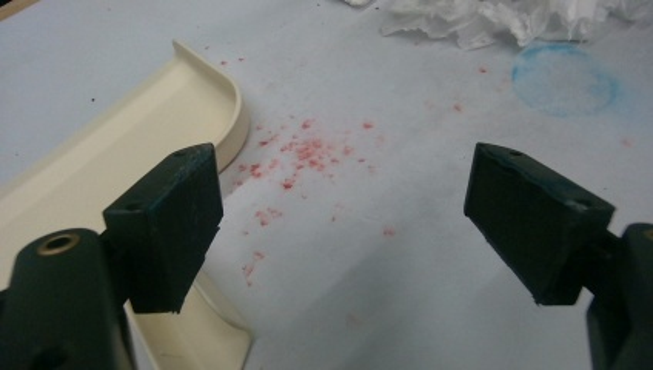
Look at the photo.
Compared with point (219, 247), is point (230, 36) closer to the camera?
=> No.
Compared with point (160, 60), is point (330, 235) closer to the camera?
=> Yes.
Compared with point (370, 107), is point (219, 259) closer to the camera?
=> Yes.
What's the range from the camera to point (327, 295)? Use cm. Number only.
=> 13.3
What is the direct line distance between point (219, 259) and point (219, 247)? Use cm. Number only.
=> 0.6
What is the distance between point (330, 235) and point (327, 295), measured point to point? Use cm. Number only.
=> 2.5
